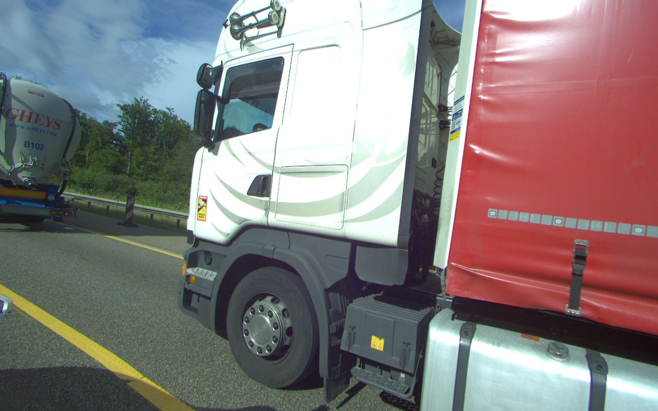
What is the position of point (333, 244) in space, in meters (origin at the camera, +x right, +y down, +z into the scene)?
(0.03, 0.22, 2.61)

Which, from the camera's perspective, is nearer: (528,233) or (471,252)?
(471,252)

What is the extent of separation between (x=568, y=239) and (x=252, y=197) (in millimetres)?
2394

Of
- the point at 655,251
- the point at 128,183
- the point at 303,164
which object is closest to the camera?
the point at 655,251

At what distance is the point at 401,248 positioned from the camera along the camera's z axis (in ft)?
7.52

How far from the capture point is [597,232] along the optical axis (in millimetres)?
1693

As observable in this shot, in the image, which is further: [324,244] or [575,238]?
[324,244]

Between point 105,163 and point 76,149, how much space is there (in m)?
79.9

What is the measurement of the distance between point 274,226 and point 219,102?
129 centimetres

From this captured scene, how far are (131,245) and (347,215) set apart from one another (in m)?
8.42

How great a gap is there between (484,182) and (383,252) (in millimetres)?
794

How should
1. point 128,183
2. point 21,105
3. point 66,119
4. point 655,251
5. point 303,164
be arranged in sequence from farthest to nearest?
point 128,183
point 66,119
point 21,105
point 303,164
point 655,251

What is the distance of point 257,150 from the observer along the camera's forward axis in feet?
9.86

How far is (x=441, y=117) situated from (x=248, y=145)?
1724 millimetres

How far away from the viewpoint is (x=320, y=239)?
2664 mm

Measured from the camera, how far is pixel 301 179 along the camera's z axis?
2758 millimetres

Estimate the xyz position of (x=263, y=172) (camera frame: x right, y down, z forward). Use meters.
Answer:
(-0.59, -0.35, 2.96)

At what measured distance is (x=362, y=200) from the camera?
244 cm

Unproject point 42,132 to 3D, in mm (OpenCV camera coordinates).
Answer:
(-7329, -2006, 8611)

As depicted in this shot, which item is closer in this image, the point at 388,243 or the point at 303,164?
the point at 388,243

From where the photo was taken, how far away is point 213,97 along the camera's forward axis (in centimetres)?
296

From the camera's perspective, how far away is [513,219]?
6.12 feet

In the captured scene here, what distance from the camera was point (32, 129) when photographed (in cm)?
846
